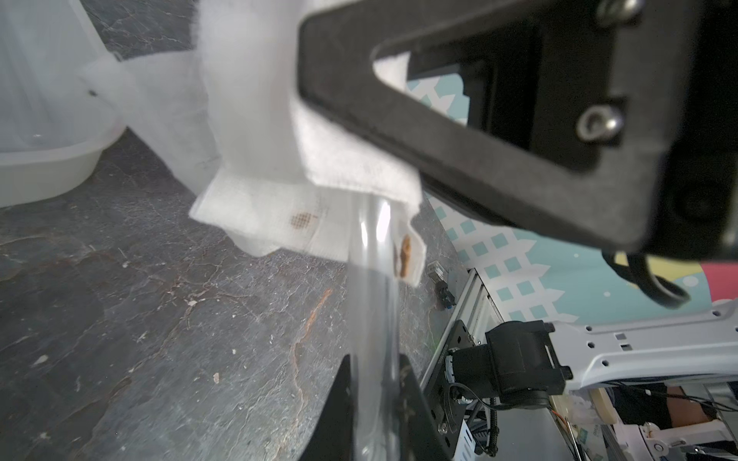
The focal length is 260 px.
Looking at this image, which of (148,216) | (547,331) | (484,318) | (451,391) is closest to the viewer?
(148,216)

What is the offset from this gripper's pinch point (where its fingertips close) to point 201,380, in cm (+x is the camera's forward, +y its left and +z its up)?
(8.4, 11.9, -5.2)

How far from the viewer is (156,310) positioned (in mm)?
178

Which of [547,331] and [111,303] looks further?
[547,331]

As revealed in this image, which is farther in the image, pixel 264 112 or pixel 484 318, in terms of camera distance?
pixel 484 318

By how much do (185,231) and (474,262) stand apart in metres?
0.614

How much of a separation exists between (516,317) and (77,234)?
2.487ft

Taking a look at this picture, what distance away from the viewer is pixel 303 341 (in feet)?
0.806

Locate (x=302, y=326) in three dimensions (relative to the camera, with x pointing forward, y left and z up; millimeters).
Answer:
(251, 68, -94)

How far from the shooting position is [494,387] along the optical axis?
0.331 meters

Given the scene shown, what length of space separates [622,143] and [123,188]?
276mm

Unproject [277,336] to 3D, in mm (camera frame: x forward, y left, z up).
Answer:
(230, 84, -94)

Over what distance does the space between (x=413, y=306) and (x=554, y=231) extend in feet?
1.186

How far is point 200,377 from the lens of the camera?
0.589 feet

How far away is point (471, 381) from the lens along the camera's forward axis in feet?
1.139

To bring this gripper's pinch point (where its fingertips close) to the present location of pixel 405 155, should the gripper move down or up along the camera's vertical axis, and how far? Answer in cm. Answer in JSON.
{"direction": "up", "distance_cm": 6.5}

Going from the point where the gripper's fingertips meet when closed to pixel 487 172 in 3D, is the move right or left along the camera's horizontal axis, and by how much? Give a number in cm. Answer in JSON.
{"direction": "right", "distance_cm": 2.5}

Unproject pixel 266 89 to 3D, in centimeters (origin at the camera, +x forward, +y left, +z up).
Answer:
(6.0, 2.5, 2.9)

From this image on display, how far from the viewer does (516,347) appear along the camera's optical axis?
324mm

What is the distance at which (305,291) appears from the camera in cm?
27.0

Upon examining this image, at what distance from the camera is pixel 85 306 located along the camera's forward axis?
0.155 metres

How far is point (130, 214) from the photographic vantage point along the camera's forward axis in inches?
7.44

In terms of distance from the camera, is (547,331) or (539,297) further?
(539,297)

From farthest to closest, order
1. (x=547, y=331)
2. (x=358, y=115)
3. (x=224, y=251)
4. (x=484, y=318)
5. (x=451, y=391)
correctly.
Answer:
1. (x=484, y=318)
2. (x=451, y=391)
3. (x=547, y=331)
4. (x=224, y=251)
5. (x=358, y=115)

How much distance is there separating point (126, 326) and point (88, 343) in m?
0.017

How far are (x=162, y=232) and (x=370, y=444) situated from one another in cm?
21.2

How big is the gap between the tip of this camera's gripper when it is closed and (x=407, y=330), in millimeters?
290
